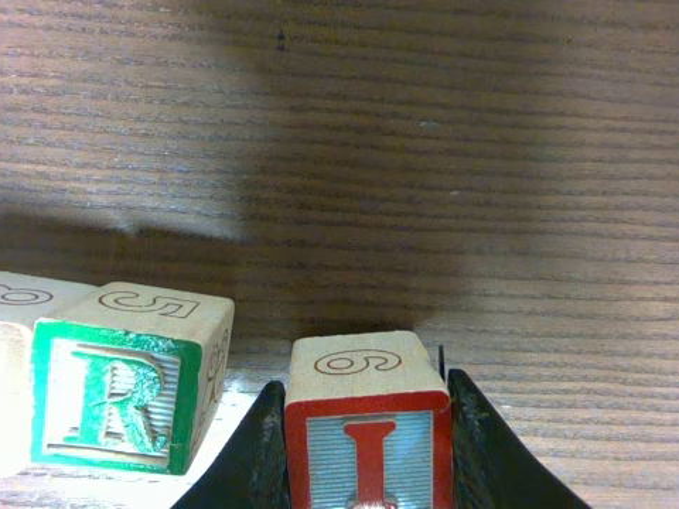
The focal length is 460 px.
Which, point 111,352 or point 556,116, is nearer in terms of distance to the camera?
point 111,352

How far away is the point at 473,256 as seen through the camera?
11.3 cm

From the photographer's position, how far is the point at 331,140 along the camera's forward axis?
0.108 m

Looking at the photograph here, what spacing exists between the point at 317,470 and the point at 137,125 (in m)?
0.083

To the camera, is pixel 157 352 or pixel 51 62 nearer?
pixel 157 352

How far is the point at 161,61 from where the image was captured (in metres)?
0.104

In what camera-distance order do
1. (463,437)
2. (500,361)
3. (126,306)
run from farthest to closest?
(500,361) > (126,306) > (463,437)

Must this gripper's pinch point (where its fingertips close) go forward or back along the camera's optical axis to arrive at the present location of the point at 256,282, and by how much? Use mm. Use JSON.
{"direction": "forward", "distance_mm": 17}

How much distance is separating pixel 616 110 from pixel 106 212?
0.408 feet

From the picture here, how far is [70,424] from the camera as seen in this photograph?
0.084 meters

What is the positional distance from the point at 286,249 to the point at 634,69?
94 mm

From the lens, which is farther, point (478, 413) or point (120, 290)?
point (120, 290)

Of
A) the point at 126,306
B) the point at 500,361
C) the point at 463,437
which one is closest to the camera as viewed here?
the point at 463,437

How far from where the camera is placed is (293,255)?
11.1 cm

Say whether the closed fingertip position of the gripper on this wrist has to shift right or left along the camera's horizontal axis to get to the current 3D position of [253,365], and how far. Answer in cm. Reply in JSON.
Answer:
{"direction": "left", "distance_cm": 2.4}

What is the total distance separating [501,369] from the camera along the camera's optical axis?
11.8 cm

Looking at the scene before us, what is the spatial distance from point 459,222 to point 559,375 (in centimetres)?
5.0

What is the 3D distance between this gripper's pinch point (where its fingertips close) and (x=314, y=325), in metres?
0.027

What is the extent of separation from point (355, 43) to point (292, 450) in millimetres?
87

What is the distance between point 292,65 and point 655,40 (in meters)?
0.087

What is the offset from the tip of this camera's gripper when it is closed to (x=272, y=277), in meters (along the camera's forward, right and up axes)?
(0.017, -0.019, 0.029)

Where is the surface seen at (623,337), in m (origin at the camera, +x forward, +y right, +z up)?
(0.118, 0.075, -0.022)

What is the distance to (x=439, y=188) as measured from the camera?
0.110 m

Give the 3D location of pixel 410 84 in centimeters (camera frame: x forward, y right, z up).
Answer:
(10.6, 1.7, 4.0)

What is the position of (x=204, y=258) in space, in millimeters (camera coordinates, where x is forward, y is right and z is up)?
(111, -32, -1)

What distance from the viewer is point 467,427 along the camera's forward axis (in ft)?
0.237

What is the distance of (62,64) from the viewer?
0.338ft
